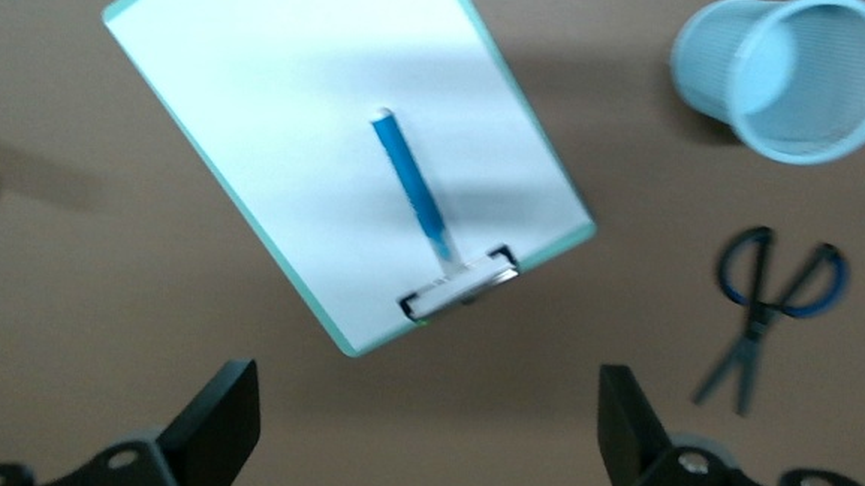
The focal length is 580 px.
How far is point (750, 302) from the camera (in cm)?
44.4
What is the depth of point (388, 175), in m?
0.420
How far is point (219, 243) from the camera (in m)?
0.438
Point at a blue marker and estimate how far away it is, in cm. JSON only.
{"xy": [386, 127], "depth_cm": 39.5}
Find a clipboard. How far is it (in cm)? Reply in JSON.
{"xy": [324, 15], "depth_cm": 38.9}
